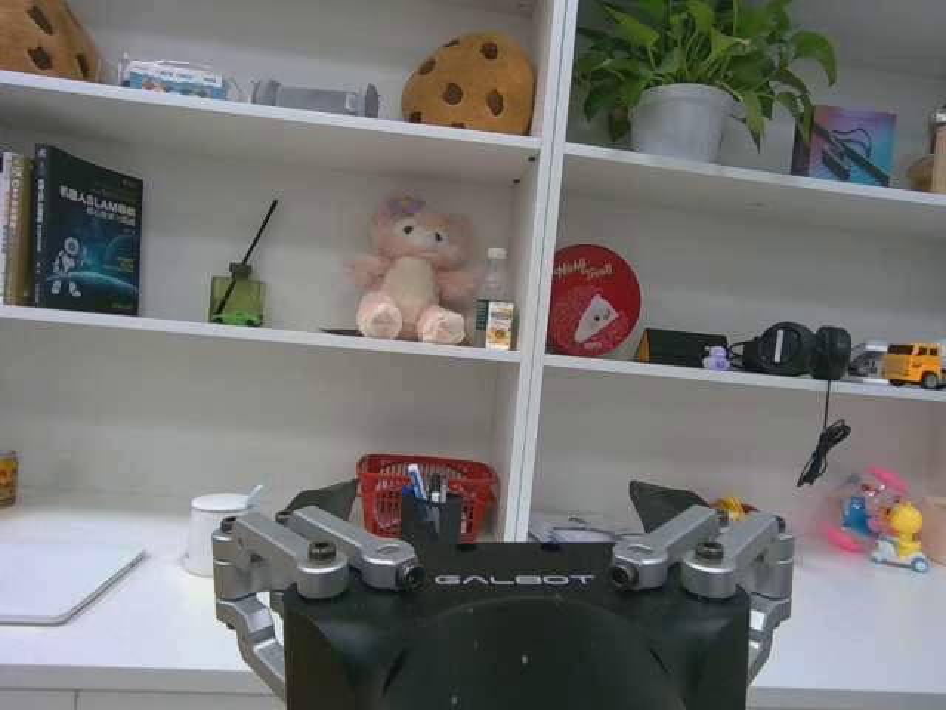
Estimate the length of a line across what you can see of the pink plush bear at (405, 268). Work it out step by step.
True size ≈ 22.2 cm
Opposite edges: (349, 263), (473, 274)
Apparent size = √((473 - 349)² + (274 - 263)²) = 124 px
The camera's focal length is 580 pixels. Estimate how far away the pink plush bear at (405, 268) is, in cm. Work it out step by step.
Distance from the camera = focal length · true size / apparent size = 580 · 22.2 / 124 = 103.8 cm
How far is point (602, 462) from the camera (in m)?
1.20
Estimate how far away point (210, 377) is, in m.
1.11
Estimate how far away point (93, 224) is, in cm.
98.6
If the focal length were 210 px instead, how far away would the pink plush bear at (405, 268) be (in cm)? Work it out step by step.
Distance from the camera = focal length · true size / apparent size = 210 · 22.2 / 124 = 37.6 cm
